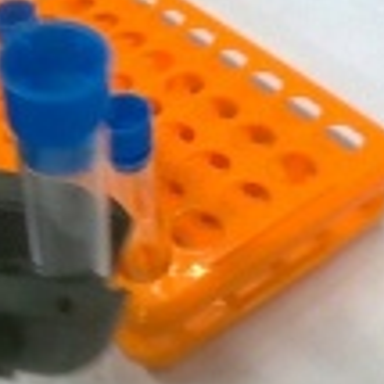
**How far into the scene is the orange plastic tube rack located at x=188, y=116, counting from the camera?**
31.8 cm

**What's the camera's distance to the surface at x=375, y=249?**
32.3 cm

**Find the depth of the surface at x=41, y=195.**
12.0 cm

